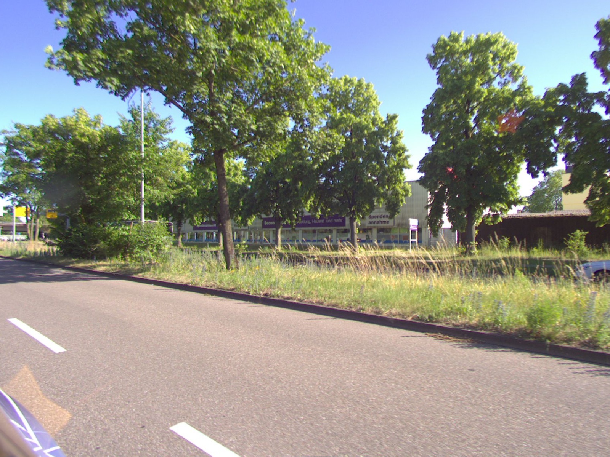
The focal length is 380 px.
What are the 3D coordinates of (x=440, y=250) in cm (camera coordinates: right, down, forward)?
(1214, 195, 3351)

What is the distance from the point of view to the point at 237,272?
1195cm

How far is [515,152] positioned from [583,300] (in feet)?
64.8

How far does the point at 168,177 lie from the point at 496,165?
19.5 m

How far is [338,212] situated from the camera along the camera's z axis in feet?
121

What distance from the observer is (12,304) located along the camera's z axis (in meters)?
8.54

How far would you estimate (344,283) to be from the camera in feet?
30.0

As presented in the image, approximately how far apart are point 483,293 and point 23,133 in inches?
1482

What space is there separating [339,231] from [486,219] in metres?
20.7

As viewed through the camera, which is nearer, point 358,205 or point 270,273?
point 270,273

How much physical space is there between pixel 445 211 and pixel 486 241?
1160cm

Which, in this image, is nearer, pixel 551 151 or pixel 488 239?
pixel 551 151

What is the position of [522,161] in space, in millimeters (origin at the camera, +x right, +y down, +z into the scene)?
(14530, -4373, 24748)

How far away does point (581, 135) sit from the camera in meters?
21.7

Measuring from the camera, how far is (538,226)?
3054 centimetres

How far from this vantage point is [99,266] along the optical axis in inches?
632

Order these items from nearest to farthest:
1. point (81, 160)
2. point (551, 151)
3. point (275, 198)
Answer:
point (81, 160) < point (551, 151) < point (275, 198)

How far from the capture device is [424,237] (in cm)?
3734

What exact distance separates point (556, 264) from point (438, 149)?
32.2 ft

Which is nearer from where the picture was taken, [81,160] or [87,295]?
[87,295]

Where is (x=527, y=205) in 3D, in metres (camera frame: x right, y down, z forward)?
(15.81, -1.59, 26.28)

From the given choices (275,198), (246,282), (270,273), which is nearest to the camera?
(246,282)

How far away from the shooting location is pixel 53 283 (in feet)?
40.0
